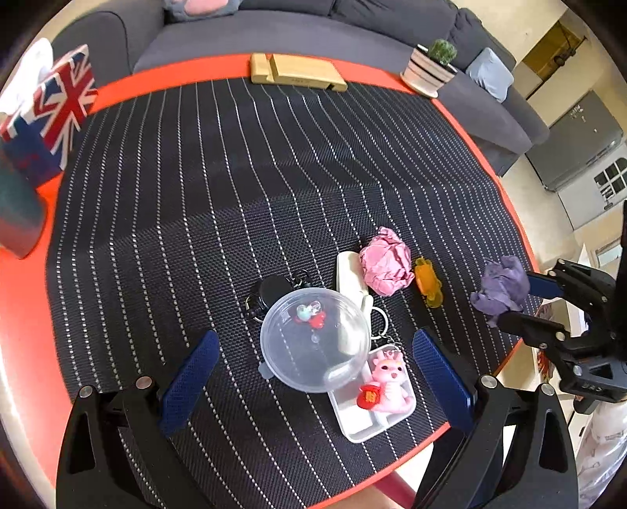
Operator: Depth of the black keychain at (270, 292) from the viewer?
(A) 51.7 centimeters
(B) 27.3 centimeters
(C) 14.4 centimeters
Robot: C
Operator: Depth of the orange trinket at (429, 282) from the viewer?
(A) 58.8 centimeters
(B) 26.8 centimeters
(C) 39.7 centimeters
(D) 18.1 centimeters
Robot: D
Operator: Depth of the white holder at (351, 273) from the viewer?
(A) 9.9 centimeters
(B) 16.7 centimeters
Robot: B
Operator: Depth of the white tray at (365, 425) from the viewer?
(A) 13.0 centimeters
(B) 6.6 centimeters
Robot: A
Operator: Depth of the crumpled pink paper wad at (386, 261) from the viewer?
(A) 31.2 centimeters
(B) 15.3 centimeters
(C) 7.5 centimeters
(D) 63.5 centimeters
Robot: B
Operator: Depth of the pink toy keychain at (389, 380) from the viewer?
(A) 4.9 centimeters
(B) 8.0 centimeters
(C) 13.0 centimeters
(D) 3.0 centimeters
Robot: C
